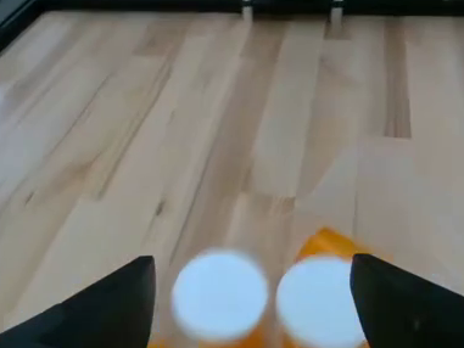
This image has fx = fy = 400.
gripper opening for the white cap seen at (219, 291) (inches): 1.8
